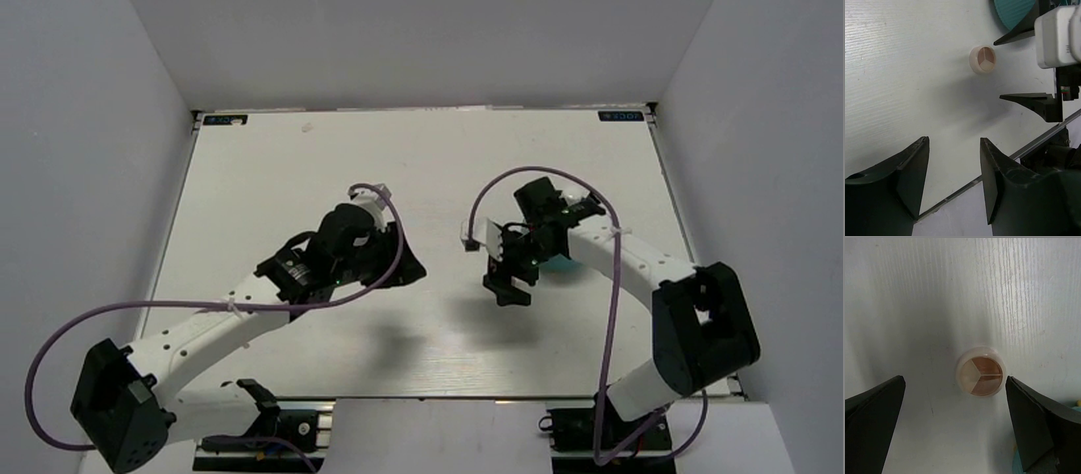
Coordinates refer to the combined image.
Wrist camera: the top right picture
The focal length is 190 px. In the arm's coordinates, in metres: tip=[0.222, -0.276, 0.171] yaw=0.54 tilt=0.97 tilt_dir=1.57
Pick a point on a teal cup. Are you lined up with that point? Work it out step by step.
Teal cup: at (1013, 12)
Going straight down, the gripper lands at: (891, 123)
Error right in the image ≈ 0.183 m
Error up in the image ≈ 0.176 m
Image right, in the arm's axes = (cos(yaw), sin(yaw)) = (cos(0.54), sin(0.54)) = (0.858, 0.514)
Image up, in the arm's axes = (-sin(yaw), cos(yaw)) = (-0.514, 0.858)
Move = error right × image right + error up × image up = 0.183 × (0.858, 0.514) + 0.176 × (-0.514, 0.858) = (0.067, 0.245) m
Goal = tip + move = (0.222, -0.276) + (0.067, 0.245) = (0.289, -0.031) m
Length of the move = √(0.067² + 0.245²) = 0.254 m
Lined up (within 0.02 m)? 0.254 ≥ 0.02, so no
